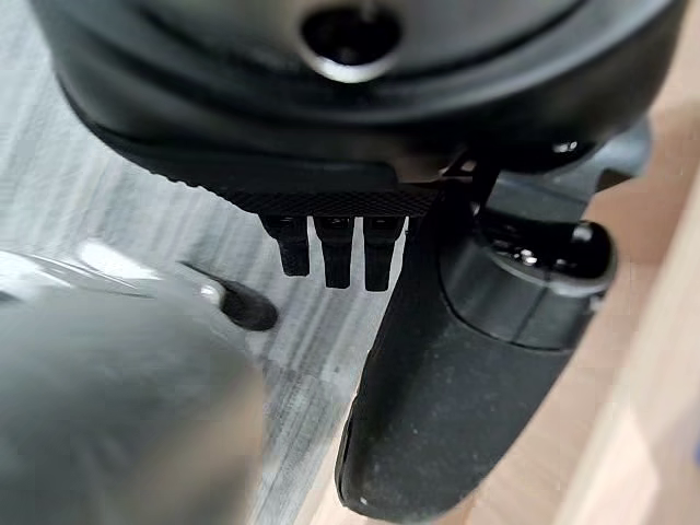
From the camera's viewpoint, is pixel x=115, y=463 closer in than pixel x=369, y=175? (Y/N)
N

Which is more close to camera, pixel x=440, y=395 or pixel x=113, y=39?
pixel x=113, y=39

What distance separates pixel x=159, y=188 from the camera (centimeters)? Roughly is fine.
52cm

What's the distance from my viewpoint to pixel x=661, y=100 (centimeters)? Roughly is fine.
31cm

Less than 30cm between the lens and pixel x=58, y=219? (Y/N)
N

